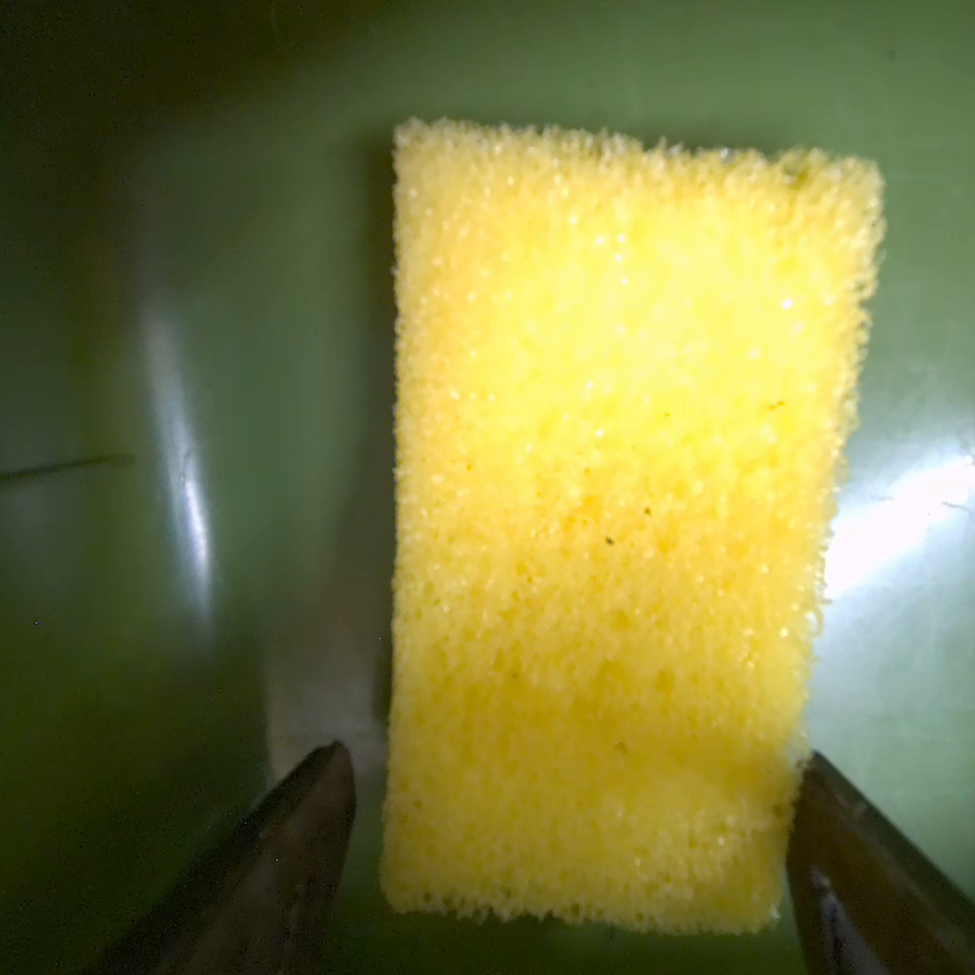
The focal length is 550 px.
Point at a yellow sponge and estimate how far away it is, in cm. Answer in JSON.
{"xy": [634, 316], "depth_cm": 7.7}
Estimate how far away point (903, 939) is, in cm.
6.3
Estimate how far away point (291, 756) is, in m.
0.102
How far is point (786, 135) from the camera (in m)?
0.092
